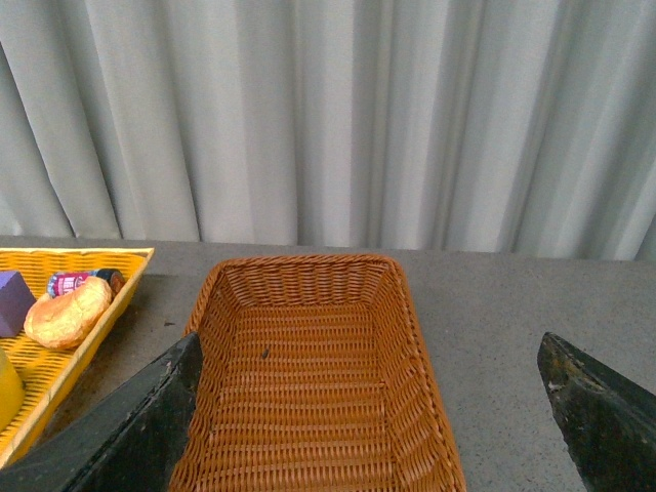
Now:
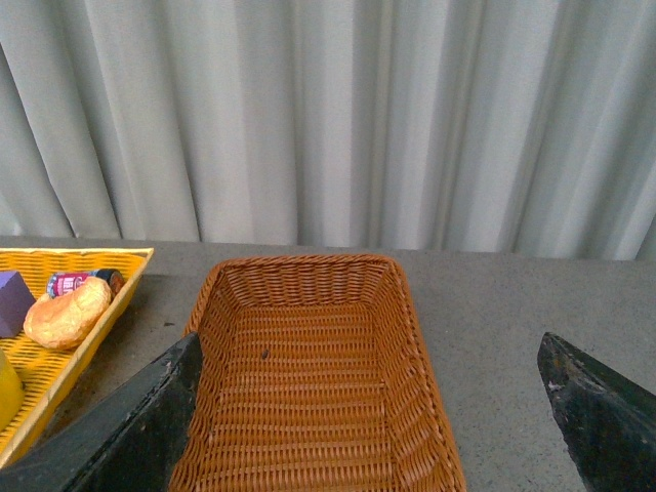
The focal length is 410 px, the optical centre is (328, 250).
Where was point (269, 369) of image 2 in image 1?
[269, 369]
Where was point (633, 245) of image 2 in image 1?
[633, 245]
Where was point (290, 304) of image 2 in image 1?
[290, 304]
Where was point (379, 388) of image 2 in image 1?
[379, 388]
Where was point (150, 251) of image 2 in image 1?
[150, 251]
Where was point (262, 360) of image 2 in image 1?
[263, 359]
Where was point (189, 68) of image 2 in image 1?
[189, 68]
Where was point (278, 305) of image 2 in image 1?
[278, 305]
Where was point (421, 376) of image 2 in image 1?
[421, 376]
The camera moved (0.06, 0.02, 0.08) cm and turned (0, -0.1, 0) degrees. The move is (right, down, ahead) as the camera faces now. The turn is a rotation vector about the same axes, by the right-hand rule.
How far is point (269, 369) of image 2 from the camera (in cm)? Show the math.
Same point in image 1: (269, 369)
Lens distortion: small
Without the rotation = (269, 369) rotated by (0, 0.1, 0) degrees = (270, 369)
Disparity in x = 270 − 269 = 1 px, too small to triangulate
Estimated depth ≈ 44.0 cm
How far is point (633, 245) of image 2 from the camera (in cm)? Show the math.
Same point in image 1: (633, 245)
Lens distortion: small
Without the rotation = (633, 245) rotated by (0, 0.1, 0) degrees = (634, 245)
Disparity in x = 634 − 633 = 1 px, too small to triangulate
Estimated depth ≈ 64.4 cm
